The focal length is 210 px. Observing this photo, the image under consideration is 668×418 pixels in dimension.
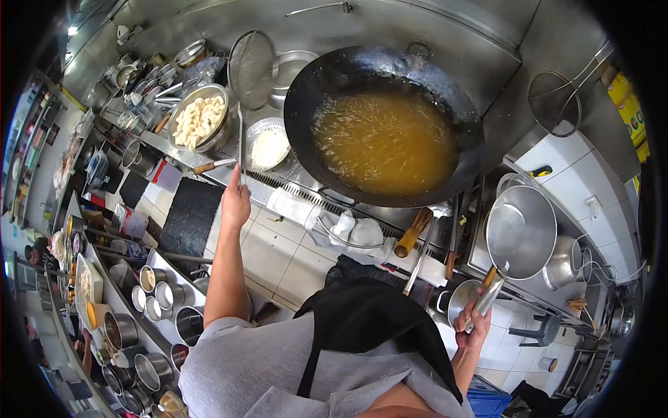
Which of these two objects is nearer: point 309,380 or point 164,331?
point 309,380

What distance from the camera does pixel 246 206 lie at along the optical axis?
0.429 metres

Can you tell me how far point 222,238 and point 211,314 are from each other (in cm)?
15.8

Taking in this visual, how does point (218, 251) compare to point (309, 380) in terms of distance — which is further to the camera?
point (218, 251)

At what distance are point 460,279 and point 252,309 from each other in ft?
4.047

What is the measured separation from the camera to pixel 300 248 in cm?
154.0

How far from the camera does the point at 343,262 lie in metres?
1.503

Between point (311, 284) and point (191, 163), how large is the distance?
109.4 centimetres

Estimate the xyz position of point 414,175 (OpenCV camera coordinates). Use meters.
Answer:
(0.268, -0.114, 0.629)

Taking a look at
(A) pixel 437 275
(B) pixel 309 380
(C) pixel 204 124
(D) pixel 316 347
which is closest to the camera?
(B) pixel 309 380

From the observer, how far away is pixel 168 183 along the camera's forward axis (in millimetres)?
1744

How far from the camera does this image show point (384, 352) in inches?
9.42

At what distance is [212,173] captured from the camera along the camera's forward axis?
2.812 feet

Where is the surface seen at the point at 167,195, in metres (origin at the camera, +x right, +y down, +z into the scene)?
(-1.734, -0.174, 1.800)

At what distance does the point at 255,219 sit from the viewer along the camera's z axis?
1622 millimetres

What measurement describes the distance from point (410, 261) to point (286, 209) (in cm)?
49.2

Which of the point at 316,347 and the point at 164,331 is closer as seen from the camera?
the point at 316,347

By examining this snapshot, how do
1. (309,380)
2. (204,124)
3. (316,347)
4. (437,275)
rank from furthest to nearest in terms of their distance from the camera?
(204,124) > (437,275) > (316,347) > (309,380)

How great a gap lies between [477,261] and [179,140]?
135.6 cm

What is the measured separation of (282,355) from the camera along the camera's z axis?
182 mm

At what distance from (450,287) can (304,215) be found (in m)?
0.752

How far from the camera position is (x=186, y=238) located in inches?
64.57

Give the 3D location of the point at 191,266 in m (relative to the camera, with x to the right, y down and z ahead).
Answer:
(-1.224, 0.489, 1.573)
